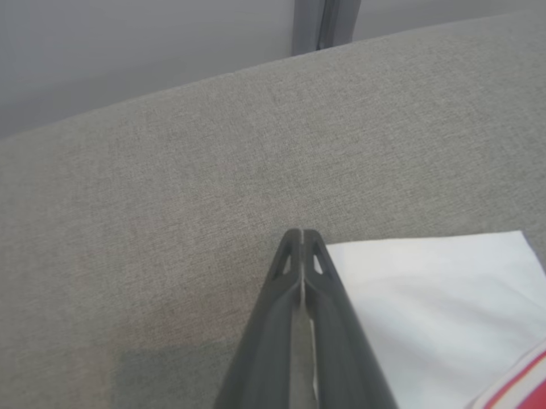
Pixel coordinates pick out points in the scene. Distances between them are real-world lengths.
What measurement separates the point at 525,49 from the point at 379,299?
0.24m

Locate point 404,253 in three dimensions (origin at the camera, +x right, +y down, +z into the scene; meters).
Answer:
(0.070, 0.026, 0.141)

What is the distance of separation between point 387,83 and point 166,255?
0.17 metres

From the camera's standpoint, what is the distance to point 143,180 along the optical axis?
15.6 centimetres

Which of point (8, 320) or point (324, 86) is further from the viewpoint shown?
point (324, 86)

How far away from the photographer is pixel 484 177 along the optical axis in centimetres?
15.8

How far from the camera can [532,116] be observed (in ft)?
0.58

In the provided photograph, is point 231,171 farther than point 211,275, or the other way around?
point 231,171

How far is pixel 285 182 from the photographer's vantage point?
155mm

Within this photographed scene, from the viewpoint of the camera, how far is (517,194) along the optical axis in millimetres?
155

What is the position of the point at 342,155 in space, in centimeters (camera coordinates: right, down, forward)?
(4.0, -2.9, 16.1)

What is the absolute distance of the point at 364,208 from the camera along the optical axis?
0.492 feet

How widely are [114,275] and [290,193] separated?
0.09m

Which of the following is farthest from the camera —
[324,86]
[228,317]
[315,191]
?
[324,86]

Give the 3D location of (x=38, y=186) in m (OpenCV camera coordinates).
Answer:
(-0.121, -0.009, 0.156)

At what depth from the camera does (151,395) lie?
120mm

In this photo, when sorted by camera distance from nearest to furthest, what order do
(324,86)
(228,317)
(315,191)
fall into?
(228,317) < (315,191) < (324,86)

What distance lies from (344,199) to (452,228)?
64 millimetres

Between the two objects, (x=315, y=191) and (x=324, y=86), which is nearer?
(x=315, y=191)

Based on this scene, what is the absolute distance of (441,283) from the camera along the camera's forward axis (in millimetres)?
133

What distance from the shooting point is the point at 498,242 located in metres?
0.14

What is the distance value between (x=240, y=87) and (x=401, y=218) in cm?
12.6
